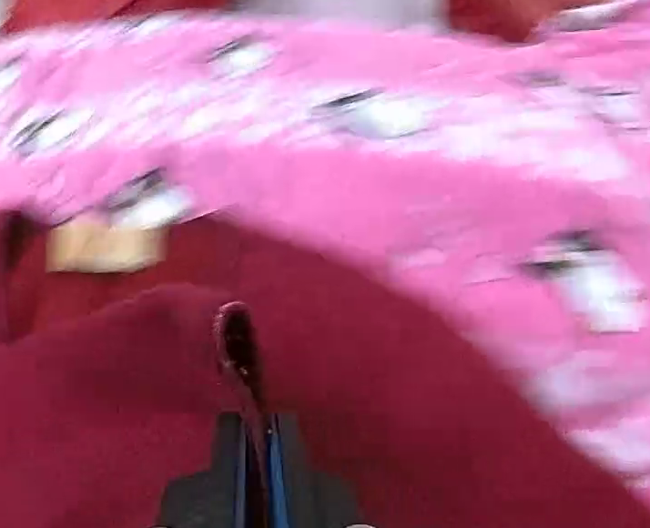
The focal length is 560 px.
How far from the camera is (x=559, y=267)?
216 mm

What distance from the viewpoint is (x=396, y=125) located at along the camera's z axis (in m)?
0.250

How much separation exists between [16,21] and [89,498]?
0.720m

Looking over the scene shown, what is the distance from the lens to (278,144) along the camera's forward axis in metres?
0.248

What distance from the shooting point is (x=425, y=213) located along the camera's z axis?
0.753ft

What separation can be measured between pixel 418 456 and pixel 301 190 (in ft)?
0.387

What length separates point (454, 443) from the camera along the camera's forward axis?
175mm

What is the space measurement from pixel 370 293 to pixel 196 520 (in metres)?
0.124

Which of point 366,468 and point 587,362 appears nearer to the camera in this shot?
point 366,468

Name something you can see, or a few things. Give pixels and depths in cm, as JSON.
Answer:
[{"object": "red sweater", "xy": [22, 425], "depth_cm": 17.3}]

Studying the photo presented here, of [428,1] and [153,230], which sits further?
[428,1]

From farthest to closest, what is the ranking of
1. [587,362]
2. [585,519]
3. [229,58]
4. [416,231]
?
[229,58] > [416,231] > [587,362] > [585,519]

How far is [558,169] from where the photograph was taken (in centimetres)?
23.1

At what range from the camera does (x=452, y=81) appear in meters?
0.284

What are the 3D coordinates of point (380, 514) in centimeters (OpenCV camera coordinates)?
(1.8, 7.5, 15.8)

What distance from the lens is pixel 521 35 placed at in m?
0.631

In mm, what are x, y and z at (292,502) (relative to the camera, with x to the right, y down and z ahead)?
(-5, 39, 87)

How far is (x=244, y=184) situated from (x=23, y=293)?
0.354 feet
